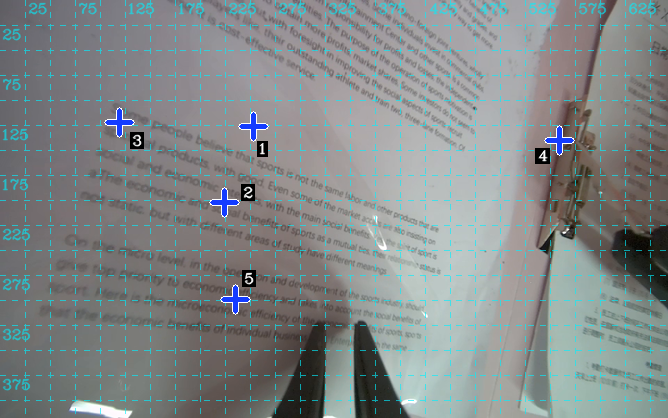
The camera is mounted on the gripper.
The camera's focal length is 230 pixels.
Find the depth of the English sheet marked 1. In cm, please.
about 9.0 cm
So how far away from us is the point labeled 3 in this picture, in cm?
about 7.6 cm
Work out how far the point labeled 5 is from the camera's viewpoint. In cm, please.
about 9.2 cm
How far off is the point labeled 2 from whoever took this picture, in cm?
about 8.8 cm
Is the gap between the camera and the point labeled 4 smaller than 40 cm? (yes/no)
yes
